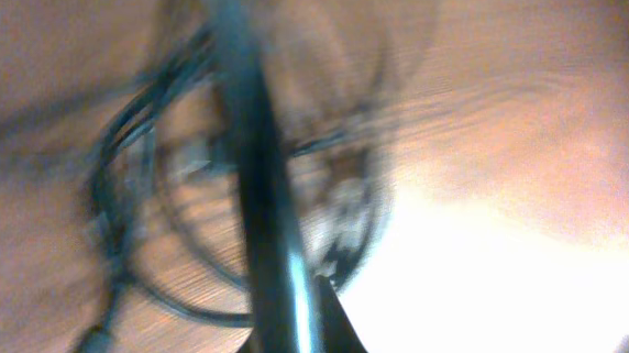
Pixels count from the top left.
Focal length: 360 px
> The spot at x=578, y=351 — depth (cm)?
35.9 centimetres
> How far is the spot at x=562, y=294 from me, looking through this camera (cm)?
35.4 centimetres
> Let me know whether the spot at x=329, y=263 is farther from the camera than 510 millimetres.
no
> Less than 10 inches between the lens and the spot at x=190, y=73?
yes
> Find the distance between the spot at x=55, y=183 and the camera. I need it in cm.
15.7 centimetres
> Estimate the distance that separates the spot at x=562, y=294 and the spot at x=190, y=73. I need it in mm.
392 millimetres
